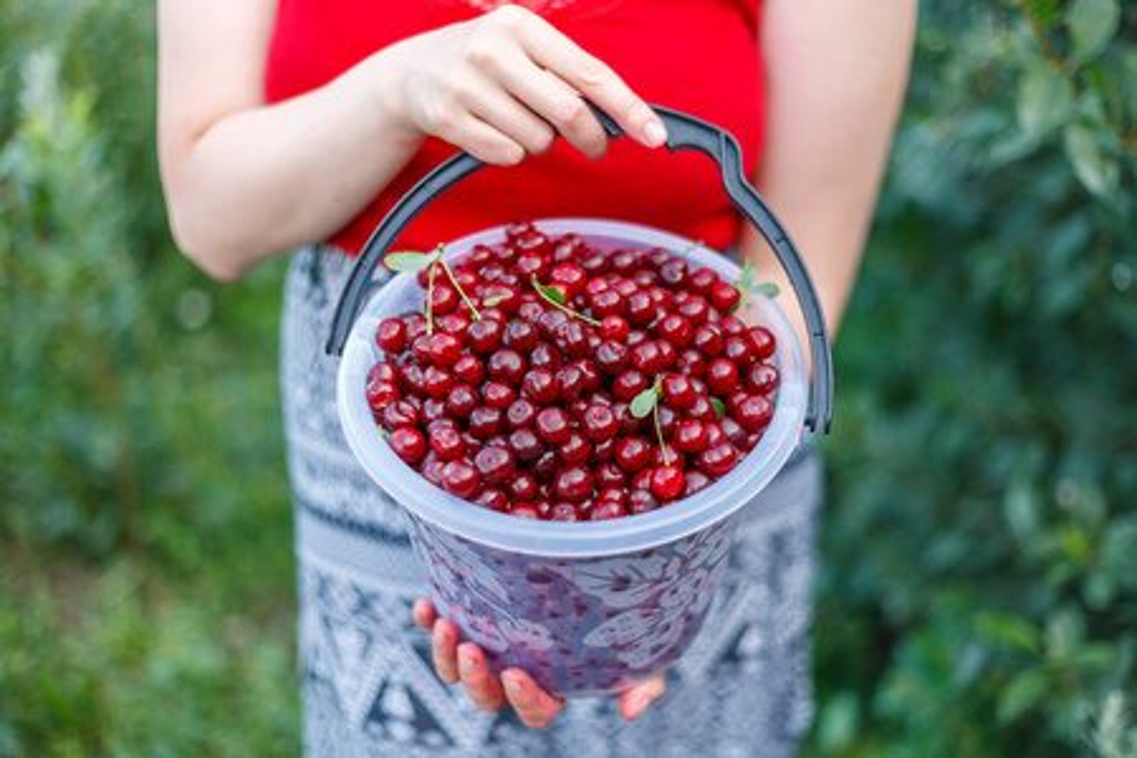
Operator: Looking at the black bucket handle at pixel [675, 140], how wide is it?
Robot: Best guess: 19.2 centimetres.
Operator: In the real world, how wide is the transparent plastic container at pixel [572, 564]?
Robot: About 21.6 centimetres, judging by the image.
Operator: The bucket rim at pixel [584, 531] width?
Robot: Somewhere near 20.2 centimetres.
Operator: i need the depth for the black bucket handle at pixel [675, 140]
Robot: It's roughly 72.7 centimetres from the lens.
